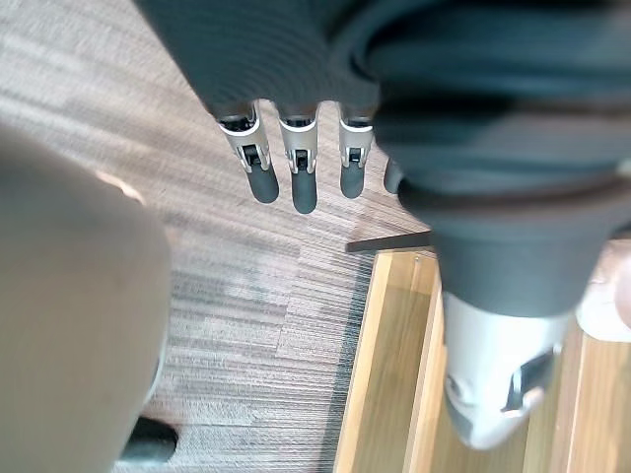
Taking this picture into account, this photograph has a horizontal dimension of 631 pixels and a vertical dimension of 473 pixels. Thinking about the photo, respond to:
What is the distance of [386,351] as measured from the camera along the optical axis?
1.794 feet

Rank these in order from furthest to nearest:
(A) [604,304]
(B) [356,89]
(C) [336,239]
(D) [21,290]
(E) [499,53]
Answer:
(C) [336,239], (A) [604,304], (D) [21,290], (B) [356,89], (E) [499,53]

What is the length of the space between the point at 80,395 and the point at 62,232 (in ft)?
0.25

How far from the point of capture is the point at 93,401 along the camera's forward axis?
0.455ft

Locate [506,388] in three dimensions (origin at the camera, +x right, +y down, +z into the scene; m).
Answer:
(0.042, 0.033, 0.068)

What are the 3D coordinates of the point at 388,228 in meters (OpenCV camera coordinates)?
(0.150, -0.039, 0.693)

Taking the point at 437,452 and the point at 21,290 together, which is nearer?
the point at 21,290

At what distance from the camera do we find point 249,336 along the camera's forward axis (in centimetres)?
55.9

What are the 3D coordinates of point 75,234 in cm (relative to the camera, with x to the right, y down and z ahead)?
(-12.4, -0.5, 14.8)

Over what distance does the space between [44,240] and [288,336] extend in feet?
1.63

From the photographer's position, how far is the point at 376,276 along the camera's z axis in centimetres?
55.8

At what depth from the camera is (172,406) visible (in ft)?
1.66

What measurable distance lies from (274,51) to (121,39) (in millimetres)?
611

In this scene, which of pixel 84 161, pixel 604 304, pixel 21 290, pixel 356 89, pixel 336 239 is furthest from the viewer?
pixel 336 239

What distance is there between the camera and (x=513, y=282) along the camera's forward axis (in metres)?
0.06

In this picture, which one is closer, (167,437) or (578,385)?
(578,385)

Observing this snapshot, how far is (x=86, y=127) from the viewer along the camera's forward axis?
47.0 cm

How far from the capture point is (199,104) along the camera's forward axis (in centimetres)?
53.5

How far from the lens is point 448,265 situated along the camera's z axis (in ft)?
0.22

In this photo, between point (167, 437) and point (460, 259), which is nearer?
point (460, 259)

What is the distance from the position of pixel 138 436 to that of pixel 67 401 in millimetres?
449

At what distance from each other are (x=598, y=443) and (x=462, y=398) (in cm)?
27.6

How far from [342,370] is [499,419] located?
605 millimetres
